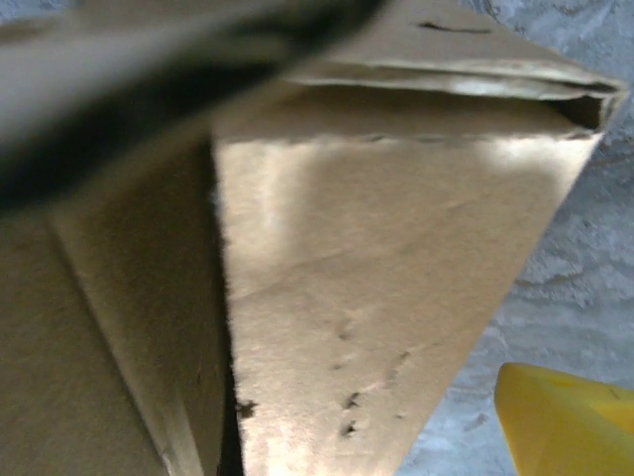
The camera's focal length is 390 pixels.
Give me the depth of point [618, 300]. 7.8 inches
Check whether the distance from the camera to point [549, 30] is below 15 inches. Yes
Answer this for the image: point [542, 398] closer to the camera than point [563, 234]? Yes
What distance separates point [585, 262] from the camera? 7.9 inches
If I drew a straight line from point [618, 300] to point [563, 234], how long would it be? 1.7 inches
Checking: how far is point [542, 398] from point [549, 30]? 7.3 inches
